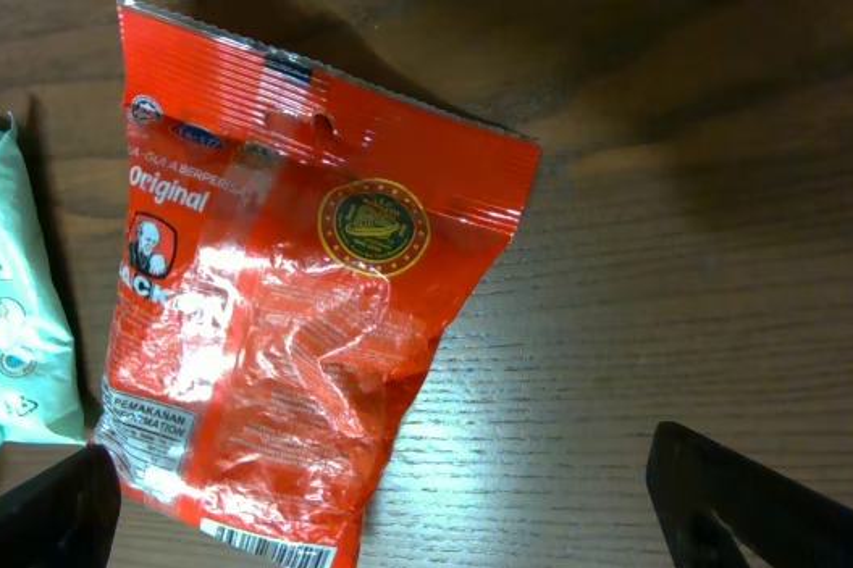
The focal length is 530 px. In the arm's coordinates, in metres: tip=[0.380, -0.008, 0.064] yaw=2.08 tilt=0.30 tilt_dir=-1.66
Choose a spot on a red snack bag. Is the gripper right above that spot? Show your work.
Red snack bag: at (330, 199)
Going straight down, the gripper lands at: (420, 360)
Error right in the picture ≈ -0.024 m
Error up in the picture ≈ 0.045 m
Picture right, in the arm's axes = (cos(yaw), sin(yaw)) = (cos(2.08), sin(2.08)) = (-0.487, 0.873)
Picture up, in the arm's axes = (-sin(yaw), cos(yaw)) = (-0.873, -0.487)
Move = error right × picture right + error up × picture up = -0.024 × (-0.487, 0.873) + 0.045 × (-0.873, -0.487) = (-0.028, -0.043) m
New position = tip + move = (0.380, -0.008) + (-0.028, -0.043) = (0.352, -0.051) m
Length of the move = √((-0.028)² + (-0.043)²) = 0.051 m
Lined up (within 0.02 m)? 0.051 ≥ 0.02, so no
